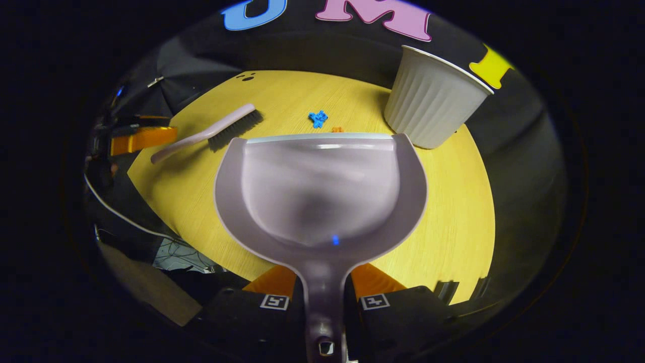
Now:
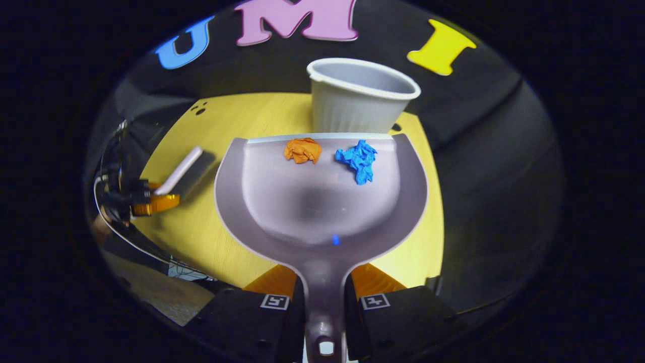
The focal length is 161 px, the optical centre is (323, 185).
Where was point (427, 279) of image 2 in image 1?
[480, 279]
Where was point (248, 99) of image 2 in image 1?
[307, 74]
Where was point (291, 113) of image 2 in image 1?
[353, 94]
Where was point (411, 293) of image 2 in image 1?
on the gripper
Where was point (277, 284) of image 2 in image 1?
on the gripper
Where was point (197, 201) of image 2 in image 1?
hidden
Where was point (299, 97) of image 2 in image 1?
[359, 83]
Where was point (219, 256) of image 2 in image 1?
hidden
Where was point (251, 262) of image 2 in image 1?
hidden
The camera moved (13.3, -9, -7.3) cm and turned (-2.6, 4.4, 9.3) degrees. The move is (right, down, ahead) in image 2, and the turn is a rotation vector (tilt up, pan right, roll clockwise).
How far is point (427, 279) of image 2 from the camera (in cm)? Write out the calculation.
Same point in image 1: (480, 279)
Lens distortion: too large to triangulate
Depth ≈ 27.7 cm
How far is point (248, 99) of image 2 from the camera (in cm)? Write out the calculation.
Same point in image 1: (307, 74)
Lens distortion: too large to triangulate
Depth ≈ 54.1 cm
